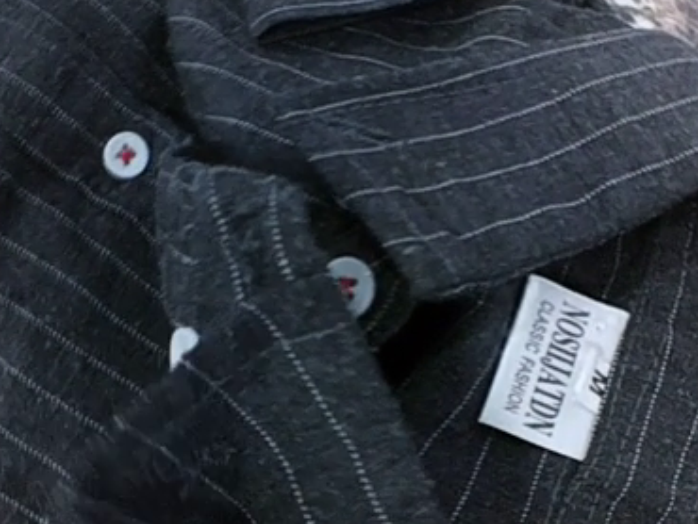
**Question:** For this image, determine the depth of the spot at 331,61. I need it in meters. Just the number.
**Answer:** 0.147

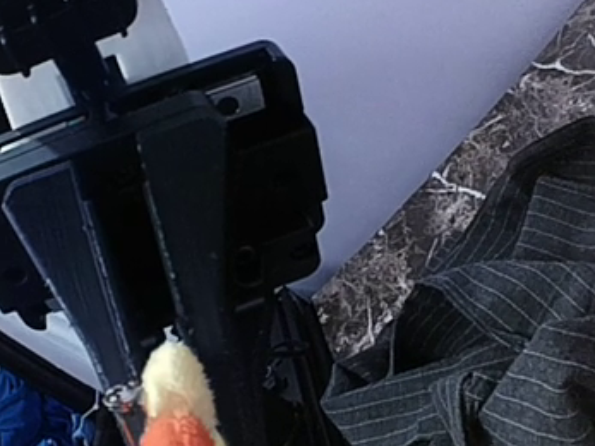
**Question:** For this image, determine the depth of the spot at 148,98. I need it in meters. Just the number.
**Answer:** 0.148

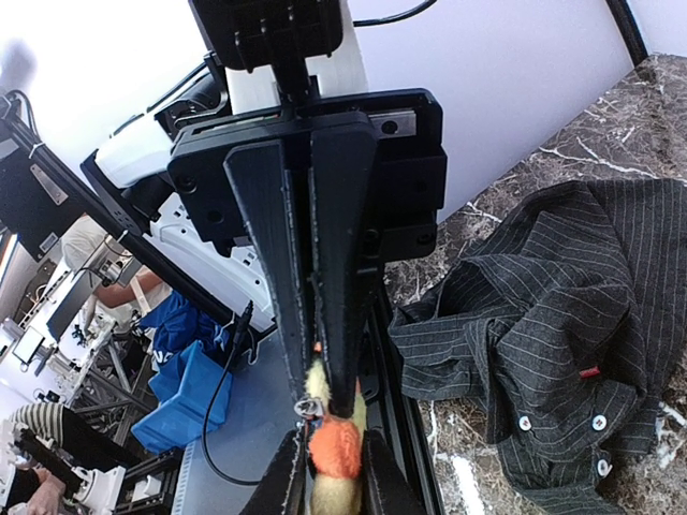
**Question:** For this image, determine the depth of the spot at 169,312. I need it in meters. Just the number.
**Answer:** 0.764

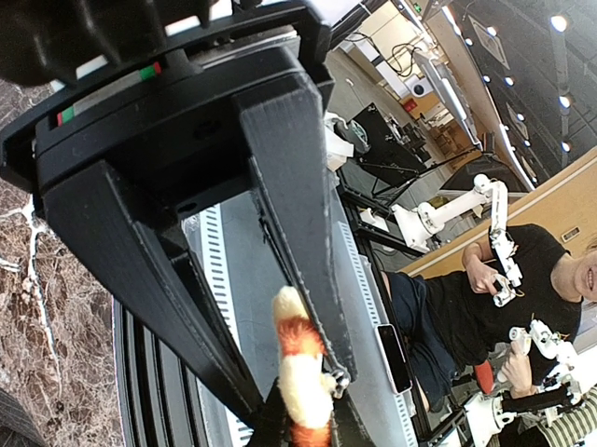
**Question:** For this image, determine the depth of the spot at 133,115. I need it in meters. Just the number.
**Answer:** 0.060

